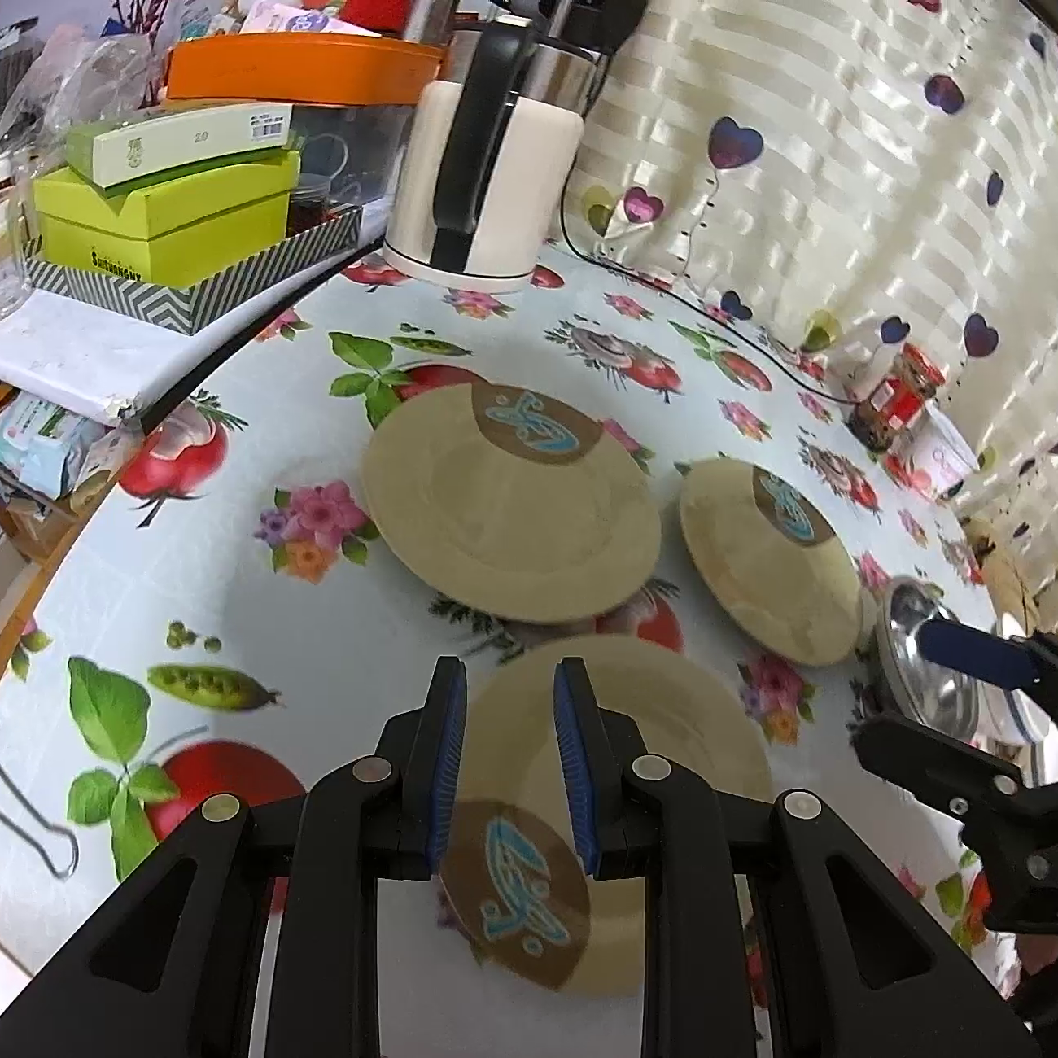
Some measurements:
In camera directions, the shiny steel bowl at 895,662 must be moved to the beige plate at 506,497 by 223 millimeters to the left, 91 millimeters up and 28 millimeters forward.
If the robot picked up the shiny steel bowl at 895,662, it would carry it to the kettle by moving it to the left in the frame.
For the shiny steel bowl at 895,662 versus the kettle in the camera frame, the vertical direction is down.
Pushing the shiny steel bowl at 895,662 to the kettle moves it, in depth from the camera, farther
